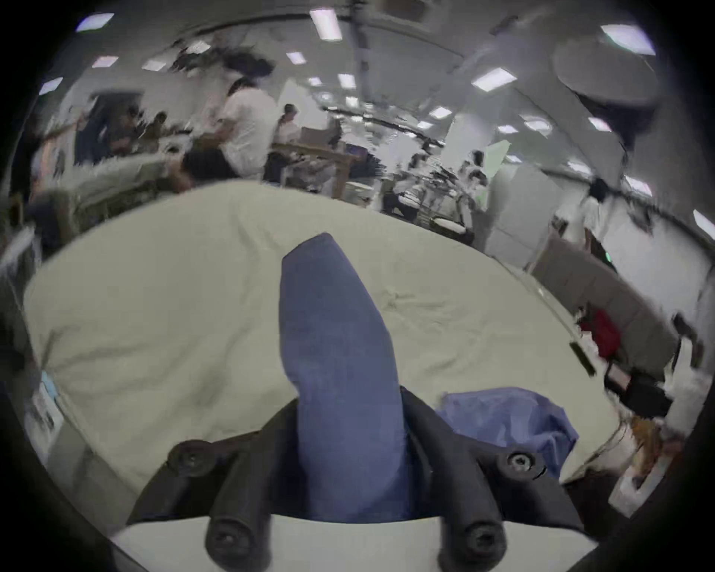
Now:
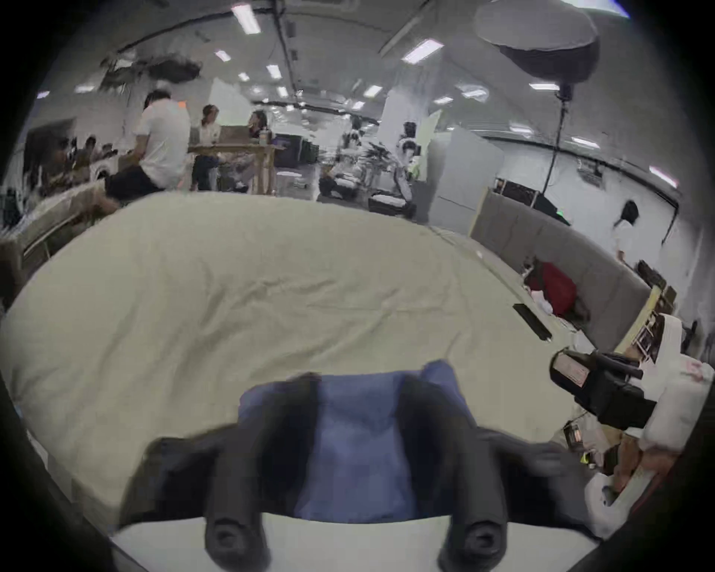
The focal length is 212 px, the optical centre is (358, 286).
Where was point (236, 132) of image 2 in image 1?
[312, 135]
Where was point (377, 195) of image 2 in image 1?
[438, 218]
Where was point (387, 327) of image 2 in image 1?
[491, 346]
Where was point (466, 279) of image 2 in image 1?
[534, 314]
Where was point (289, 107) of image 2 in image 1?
[356, 118]
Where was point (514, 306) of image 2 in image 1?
[570, 344]
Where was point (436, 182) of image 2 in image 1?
[497, 214]
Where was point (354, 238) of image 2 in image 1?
[445, 262]
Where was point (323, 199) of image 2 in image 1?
[385, 214]
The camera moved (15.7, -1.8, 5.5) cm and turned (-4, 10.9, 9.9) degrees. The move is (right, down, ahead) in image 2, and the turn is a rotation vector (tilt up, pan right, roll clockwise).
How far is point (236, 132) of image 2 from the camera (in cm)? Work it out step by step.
Same point in image 1: (312, 135)
Lens distortion: too large to triangulate
Estimated depth ≈ 144.9 cm
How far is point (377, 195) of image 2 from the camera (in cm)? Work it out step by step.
Same point in image 1: (438, 218)
Lens distortion: small
Without the rotation = (438, 218) rotated by (4, -10.9, -9.9) degrees = (383, 196)
Parallax in x = 383 - 377 = 6 px, too small to triangulate
Estimated depth ≈ 293.8 cm
